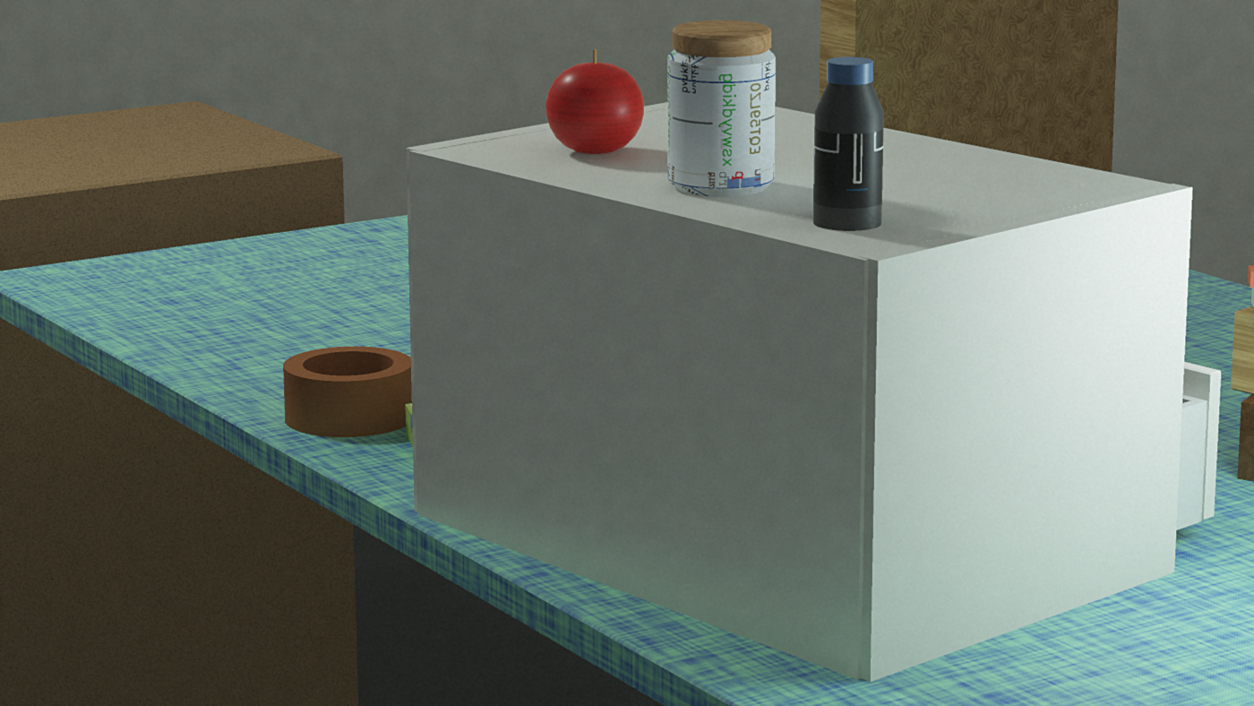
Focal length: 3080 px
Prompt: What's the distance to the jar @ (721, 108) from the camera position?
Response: approx. 6.8 feet

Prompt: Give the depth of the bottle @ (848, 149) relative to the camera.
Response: approx. 6.5 feet

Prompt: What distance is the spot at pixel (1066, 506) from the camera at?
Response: approx. 6.9 feet

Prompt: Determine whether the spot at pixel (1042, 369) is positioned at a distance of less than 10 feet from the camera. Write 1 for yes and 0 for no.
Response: 1

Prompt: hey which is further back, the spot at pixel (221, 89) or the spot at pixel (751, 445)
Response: the spot at pixel (221, 89)

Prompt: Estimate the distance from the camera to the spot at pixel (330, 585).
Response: approx. 12.6 feet

